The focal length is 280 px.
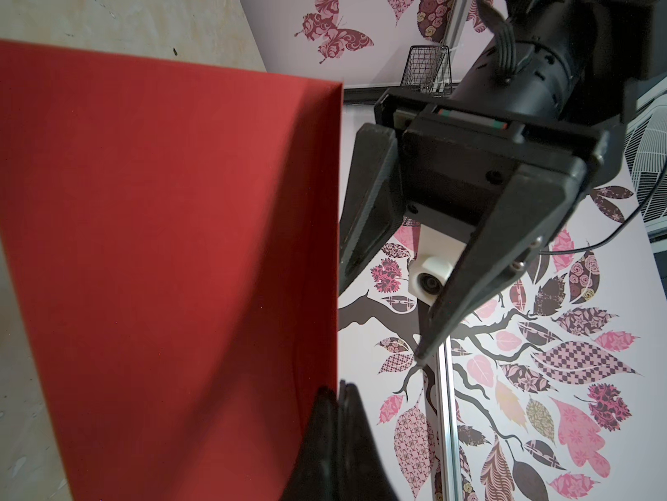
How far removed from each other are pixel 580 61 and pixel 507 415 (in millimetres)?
666

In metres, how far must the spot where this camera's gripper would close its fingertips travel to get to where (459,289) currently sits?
0.060

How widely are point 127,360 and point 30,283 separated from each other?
0.036 meters

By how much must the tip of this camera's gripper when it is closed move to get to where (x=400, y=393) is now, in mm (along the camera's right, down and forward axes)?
(156, 262, 567)

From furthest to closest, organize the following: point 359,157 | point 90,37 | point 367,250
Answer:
1. point 90,37
2. point 367,250
3. point 359,157

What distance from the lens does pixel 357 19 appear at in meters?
0.621

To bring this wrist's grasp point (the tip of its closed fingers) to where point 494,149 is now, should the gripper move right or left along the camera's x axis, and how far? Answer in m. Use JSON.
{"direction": "right", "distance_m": 0.065}

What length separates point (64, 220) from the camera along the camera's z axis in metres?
0.076

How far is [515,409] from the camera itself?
61.2 centimetres

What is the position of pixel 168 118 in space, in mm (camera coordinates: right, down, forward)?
(-43, -32, 72)

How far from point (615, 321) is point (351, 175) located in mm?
821

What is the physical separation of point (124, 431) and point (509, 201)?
169 mm

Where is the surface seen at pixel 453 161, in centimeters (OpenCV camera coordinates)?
(5.5, -3.8, 12.7)

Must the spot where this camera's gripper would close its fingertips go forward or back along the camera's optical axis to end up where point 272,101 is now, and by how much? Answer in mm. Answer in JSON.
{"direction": "back", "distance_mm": 17}

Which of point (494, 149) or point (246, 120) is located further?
point (494, 149)

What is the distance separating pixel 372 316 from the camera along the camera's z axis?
70.9 centimetres

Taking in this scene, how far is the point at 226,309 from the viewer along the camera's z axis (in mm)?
102

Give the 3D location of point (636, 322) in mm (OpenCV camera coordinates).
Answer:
(681, 149, 631)

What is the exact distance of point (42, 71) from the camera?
65 mm

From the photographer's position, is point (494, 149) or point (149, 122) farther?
point (494, 149)

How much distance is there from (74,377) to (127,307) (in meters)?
0.033

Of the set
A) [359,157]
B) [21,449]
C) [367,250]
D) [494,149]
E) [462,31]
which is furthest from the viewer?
[462,31]

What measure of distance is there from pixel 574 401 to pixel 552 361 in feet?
0.263

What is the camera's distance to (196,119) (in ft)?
0.243

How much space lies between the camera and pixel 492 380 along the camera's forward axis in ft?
2.062

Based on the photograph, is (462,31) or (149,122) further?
(462,31)

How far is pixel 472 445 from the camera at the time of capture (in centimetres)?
60.6
